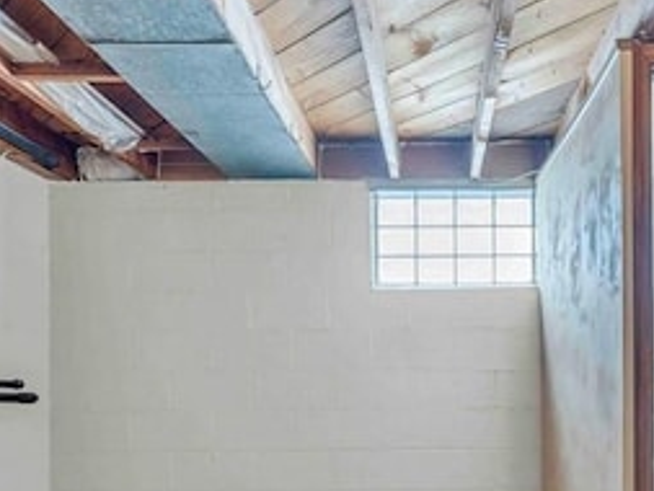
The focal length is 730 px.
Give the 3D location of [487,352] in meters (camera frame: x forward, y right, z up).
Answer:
(3.60, 0.83, -0.55)

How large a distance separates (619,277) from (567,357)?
2.84 feet

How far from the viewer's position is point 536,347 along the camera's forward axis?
356 centimetres

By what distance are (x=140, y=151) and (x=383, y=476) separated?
213 cm

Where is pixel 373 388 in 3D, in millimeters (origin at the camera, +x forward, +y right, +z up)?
(3666, 249, -741)

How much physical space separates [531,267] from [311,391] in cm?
133

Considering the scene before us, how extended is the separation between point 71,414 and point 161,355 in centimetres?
55

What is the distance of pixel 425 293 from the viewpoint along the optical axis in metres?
3.68

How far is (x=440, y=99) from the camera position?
3406 millimetres

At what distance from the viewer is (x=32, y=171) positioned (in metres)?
4.03

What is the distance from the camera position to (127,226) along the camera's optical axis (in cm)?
400

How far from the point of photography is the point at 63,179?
417 centimetres

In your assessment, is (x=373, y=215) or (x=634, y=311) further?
(x=373, y=215)

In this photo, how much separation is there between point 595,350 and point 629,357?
13.3 inches

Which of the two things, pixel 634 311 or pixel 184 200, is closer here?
pixel 634 311

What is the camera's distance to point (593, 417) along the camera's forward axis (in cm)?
243

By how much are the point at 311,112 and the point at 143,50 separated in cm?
126

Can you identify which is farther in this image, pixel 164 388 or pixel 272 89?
pixel 164 388

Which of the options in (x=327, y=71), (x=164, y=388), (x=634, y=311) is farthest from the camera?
(x=164, y=388)

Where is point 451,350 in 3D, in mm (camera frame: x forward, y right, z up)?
(3631, 643, -540)

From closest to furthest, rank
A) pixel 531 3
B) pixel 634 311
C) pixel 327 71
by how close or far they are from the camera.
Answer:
1. pixel 634 311
2. pixel 531 3
3. pixel 327 71

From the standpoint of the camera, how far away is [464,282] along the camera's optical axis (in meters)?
3.84

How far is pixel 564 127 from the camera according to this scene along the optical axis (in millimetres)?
3287
